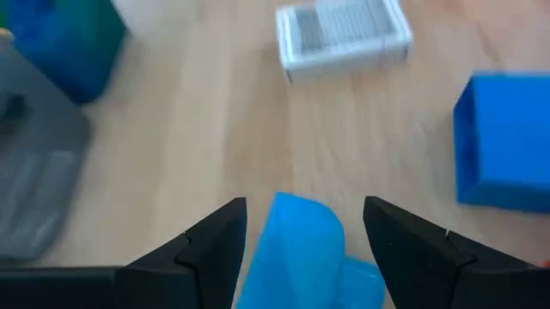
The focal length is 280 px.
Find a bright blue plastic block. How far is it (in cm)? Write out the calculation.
Position in the image: (501, 116)
Edges: (501, 75), (501, 207)
Span in the image = 207 - 75 = 132 px
Physical span: about 6.7 cm
Distance = focal length * physical span / span in the image = 280 * 6.7 / 132 = 14.2 cm
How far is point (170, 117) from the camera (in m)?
0.221
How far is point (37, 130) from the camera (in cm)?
18.3
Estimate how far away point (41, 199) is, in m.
0.182
